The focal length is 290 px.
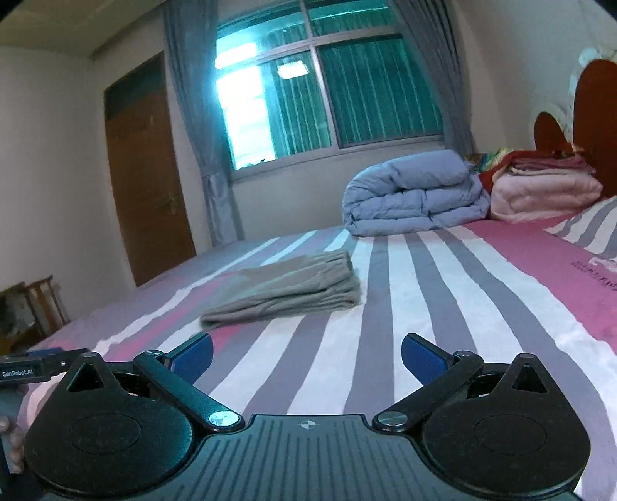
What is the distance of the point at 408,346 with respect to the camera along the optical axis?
11.8cm

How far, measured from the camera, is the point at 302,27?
162.7 centimetres

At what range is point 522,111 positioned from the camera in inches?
45.86

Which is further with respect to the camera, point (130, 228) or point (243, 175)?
point (130, 228)

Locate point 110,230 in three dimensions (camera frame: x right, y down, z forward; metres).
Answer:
(-1.898, -0.362, 2.274)

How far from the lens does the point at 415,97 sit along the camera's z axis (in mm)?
1638

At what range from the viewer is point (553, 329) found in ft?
0.807

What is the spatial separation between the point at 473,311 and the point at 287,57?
2.169m

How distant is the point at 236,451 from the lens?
0.046m

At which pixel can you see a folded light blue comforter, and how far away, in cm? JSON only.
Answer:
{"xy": [416, 197], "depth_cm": 92.1}

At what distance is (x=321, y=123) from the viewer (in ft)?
5.998

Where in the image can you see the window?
(327, 89)

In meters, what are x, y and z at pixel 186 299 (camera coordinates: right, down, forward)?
(-0.326, 0.082, 0.715)

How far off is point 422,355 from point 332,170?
6.139ft

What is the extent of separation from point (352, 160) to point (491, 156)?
3.498 feet

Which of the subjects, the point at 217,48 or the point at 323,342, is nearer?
the point at 323,342

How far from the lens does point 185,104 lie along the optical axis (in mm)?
1737

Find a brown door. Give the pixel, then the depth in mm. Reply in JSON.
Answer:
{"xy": [150, 185], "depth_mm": 2103}

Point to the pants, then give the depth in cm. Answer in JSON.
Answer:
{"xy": [285, 289], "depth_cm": 49.9}

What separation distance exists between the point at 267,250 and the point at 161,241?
152.9 centimetres

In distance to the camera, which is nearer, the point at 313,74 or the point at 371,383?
the point at 371,383
